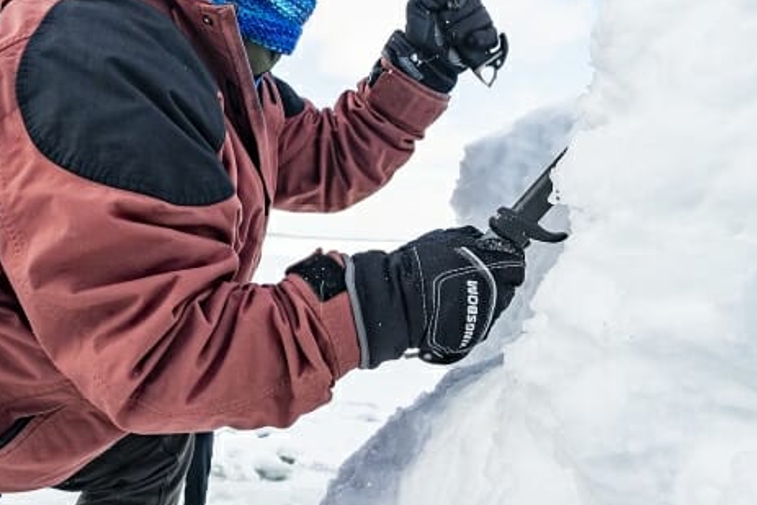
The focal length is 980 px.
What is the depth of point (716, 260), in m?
0.892
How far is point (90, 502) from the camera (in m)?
1.685
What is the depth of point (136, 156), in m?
1.019
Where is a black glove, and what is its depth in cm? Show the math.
Pixel: (432, 294)
Endpoints: (357, 321), (525, 259)
Apparent size = sqrt((525 - 357)^2 + (321 - 259)^2) = 179 px
True size: about 21.5 cm
Distance from the camera = focal length * true size / apparent size = 980 * 21.5 / 179 = 117.7 cm
